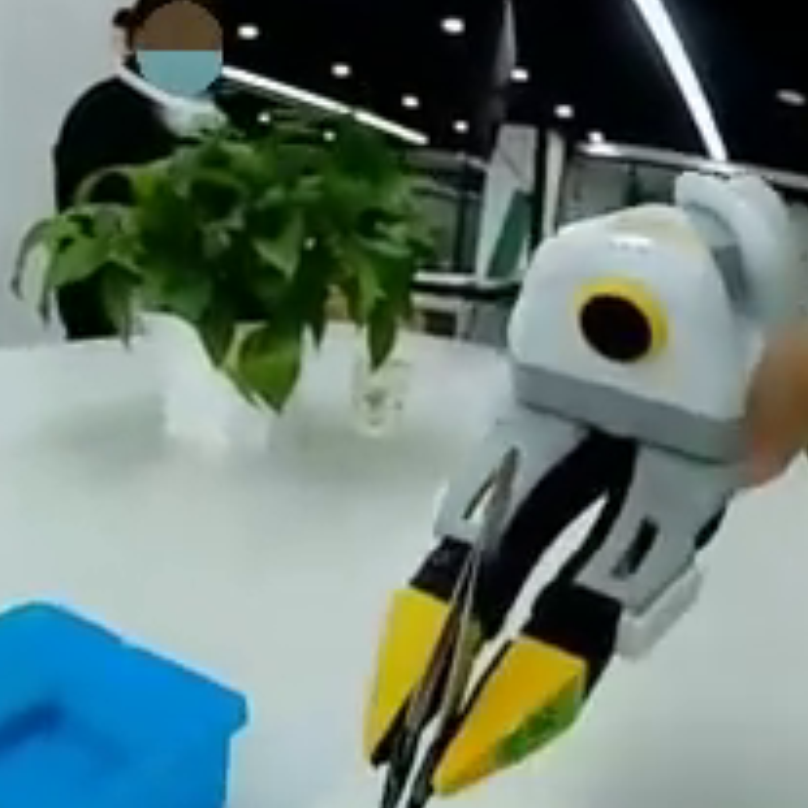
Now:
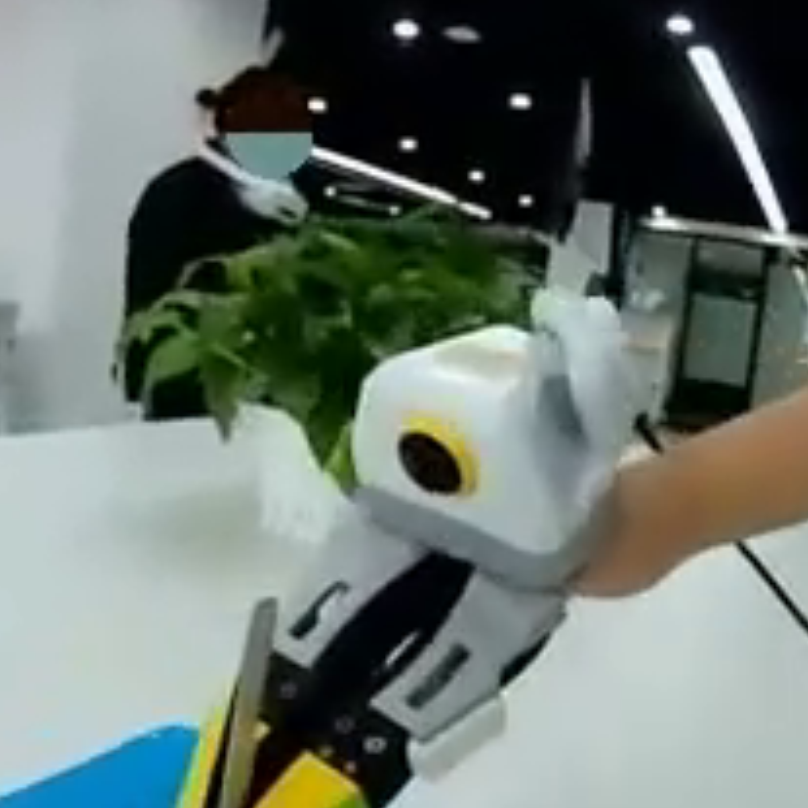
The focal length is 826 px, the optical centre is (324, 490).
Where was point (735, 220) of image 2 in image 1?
[672, 146]
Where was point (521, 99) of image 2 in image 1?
[453, 23]
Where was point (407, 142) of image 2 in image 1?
[340, 68]
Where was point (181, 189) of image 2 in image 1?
[101, 112]
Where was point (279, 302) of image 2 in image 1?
[173, 209]
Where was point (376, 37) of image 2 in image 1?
out of view
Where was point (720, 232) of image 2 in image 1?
[656, 158]
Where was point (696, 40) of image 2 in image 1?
out of view
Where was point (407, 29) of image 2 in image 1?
out of view
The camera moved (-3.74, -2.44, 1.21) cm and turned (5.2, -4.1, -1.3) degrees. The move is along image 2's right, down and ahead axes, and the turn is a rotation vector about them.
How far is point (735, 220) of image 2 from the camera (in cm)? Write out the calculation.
In image 1: (672, 146)
Lens distortion: too large to triangulate
Estimated depth ≈ 521.9 cm
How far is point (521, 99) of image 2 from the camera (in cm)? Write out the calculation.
In image 1: (453, 23)
Lens distortion: too large to triangulate
Estimated depth ≈ 485.1 cm
